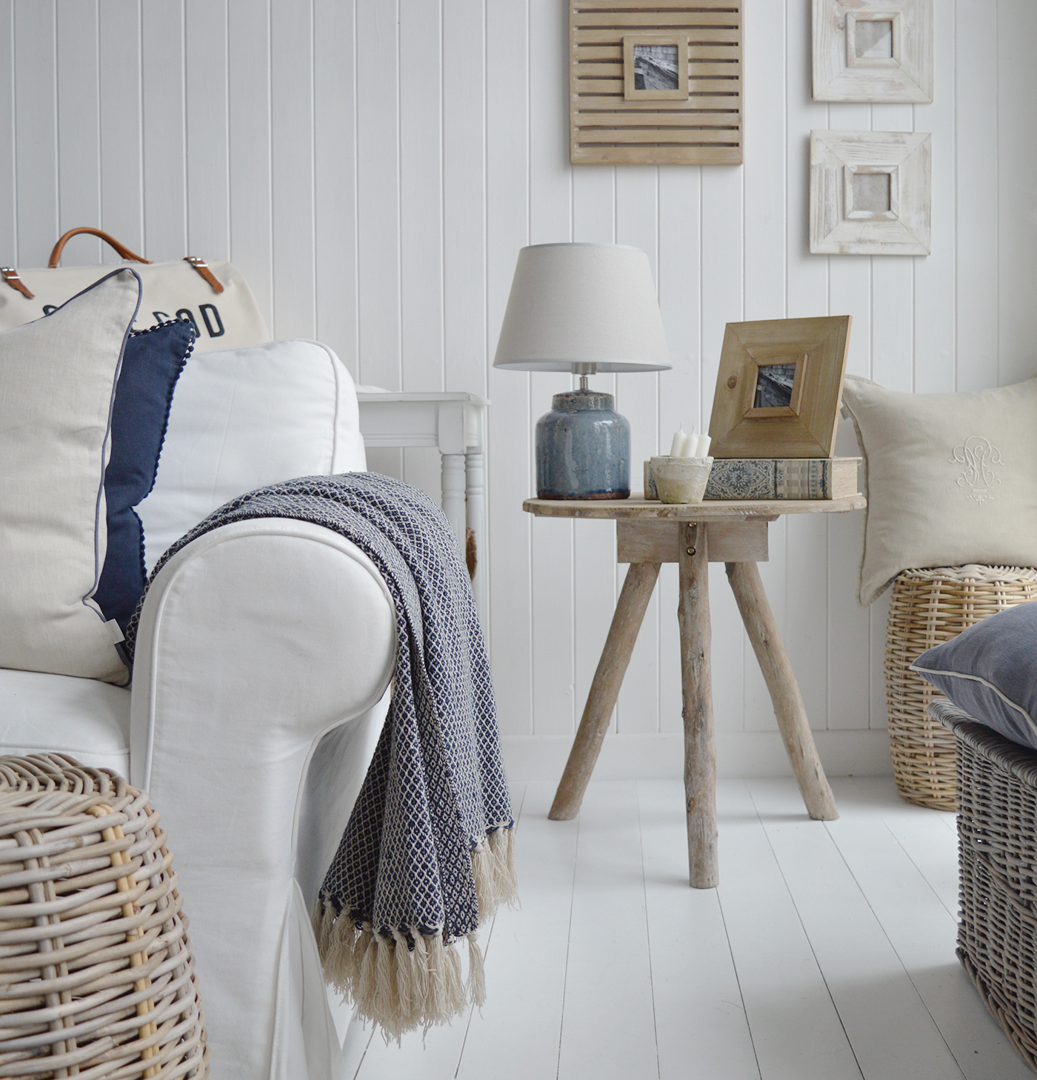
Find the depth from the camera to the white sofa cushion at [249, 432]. 189.8 centimeters
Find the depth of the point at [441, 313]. 262.3 centimeters
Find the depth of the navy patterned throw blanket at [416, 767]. 155.7 centimeters
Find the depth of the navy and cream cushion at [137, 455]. 174.9 centimeters
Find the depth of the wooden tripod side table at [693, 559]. 218.4 centimeters
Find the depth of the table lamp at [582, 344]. 217.1 centimeters
